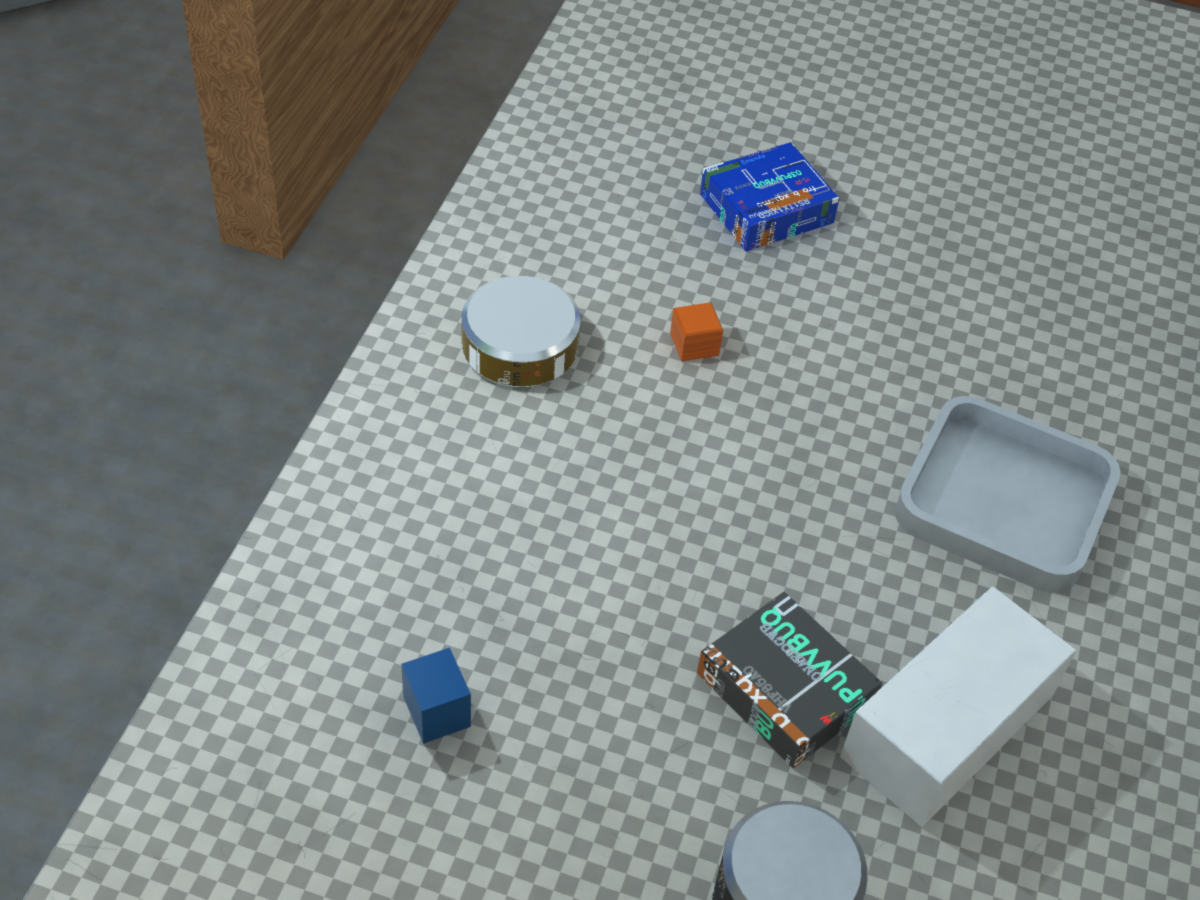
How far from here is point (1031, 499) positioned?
1132mm

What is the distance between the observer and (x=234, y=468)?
2035 millimetres

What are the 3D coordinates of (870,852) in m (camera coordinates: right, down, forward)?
(0.158, 0.235, 0.959)

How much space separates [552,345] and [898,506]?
0.264 m

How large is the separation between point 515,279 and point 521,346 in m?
0.067

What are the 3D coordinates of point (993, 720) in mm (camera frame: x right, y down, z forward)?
(229, 158, 957)

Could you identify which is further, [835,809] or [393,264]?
[393,264]

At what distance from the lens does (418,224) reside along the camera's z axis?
2.334 metres

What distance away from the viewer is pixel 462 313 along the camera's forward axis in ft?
3.851

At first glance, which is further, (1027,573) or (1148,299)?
(1148,299)

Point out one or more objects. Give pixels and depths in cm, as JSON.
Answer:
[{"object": "tray", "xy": [1008, 493], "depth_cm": 113.4}]

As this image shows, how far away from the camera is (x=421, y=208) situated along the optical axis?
7.727ft

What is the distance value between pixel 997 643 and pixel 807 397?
26.3 centimetres

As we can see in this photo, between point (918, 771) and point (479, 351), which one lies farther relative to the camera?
point (479, 351)

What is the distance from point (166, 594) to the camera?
191.1 centimetres

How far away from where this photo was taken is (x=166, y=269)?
224.8cm

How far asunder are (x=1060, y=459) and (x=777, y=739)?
32.2cm

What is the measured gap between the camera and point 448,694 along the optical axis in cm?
96.6
